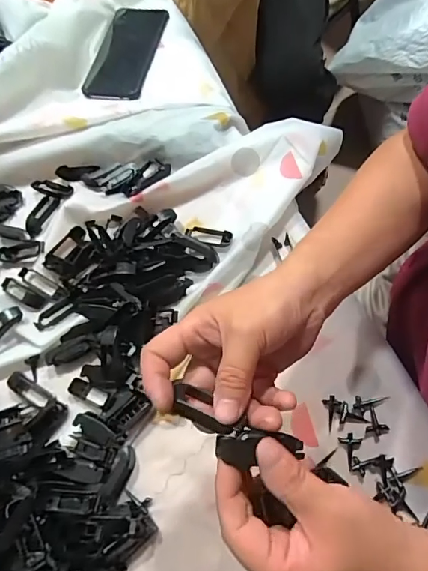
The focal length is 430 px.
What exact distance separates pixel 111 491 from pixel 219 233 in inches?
10.50

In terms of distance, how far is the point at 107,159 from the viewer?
1.761 ft

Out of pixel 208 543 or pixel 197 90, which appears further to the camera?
pixel 197 90

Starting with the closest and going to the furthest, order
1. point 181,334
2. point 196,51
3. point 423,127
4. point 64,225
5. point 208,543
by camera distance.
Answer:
point 181,334, point 423,127, point 208,543, point 64,225, point 196,51

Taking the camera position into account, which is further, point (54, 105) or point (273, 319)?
point (54, 105)

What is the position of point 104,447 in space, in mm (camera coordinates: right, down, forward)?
(-96, 149, 421)

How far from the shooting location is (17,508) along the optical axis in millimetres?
400

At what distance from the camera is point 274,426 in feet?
0.799

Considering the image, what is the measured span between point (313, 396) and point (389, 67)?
790mm

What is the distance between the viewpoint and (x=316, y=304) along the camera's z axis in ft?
0.920

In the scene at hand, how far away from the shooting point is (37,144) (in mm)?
538

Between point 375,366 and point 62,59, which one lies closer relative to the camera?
point 375,366

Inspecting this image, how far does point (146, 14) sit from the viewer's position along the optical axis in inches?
23.48

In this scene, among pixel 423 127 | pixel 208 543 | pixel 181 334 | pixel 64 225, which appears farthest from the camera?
pixel 64 225

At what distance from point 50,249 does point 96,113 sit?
170 mm

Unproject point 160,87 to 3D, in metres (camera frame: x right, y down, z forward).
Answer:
(-0.061, -0.241, 0.536)

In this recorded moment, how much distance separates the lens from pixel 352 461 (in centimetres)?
37.9

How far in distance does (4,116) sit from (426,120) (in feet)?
1.583

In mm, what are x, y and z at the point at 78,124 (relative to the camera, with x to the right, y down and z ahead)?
(-154, -189, 532)

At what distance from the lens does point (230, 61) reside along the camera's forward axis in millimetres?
726

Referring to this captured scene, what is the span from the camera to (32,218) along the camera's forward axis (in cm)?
52.9

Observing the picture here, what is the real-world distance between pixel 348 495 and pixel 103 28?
61.6 centimetres

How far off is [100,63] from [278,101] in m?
0.355
